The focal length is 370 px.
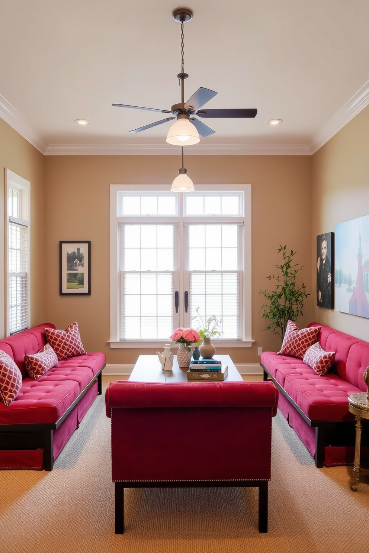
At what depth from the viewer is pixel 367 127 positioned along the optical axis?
3.57 meters

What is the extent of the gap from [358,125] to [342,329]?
2.14m

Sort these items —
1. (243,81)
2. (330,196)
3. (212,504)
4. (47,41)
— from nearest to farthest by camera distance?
(212,504)
(47,41)
(243,81)
(330,196)

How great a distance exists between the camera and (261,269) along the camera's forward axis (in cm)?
516

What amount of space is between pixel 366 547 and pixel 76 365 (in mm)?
2901

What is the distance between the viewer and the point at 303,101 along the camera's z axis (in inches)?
149

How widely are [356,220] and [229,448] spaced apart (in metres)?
2.67

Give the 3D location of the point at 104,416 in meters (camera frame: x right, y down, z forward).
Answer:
(-0.82, 1.43, 3.84)

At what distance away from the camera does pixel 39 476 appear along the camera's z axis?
2689mm

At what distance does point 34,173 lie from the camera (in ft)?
15.6

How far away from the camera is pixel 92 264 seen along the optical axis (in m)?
5.14

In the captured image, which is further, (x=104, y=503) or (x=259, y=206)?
(x=259, y=206)

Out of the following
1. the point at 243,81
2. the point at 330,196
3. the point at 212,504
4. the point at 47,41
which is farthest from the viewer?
the point at 330,196

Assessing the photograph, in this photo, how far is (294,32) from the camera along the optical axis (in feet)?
8.79

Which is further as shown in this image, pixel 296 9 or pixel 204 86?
pixel 204 86

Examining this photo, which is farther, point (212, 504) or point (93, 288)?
point (93, 288)

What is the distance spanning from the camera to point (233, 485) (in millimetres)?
2129

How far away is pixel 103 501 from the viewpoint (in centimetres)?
240

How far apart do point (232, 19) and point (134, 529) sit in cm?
327

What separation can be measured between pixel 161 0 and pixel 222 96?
56.2 inches

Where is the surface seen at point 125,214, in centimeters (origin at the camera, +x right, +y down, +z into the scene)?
(-83, -87, 522)

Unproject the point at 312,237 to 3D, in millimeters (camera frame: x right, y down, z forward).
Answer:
(1760, -535, 5160)

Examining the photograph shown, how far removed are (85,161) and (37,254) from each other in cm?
142
